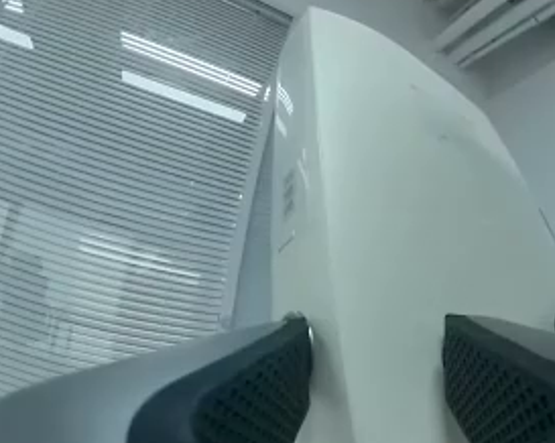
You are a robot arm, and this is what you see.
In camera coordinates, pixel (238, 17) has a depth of 1113 mm.
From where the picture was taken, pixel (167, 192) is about 956 mm away.
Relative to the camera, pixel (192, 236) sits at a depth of 960 mm.
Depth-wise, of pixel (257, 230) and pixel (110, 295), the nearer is pixel (110, 295).
